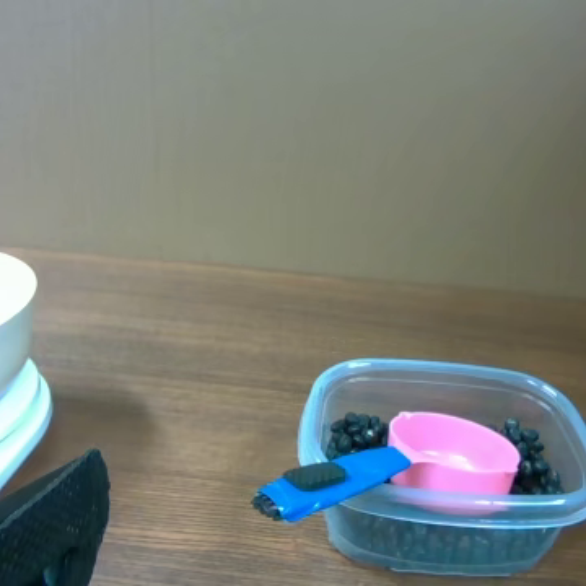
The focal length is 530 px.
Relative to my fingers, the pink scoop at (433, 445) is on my right.
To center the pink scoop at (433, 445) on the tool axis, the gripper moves 4.1 cm right and 14.9 cm down.
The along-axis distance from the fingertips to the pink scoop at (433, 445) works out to 18.5 cm.
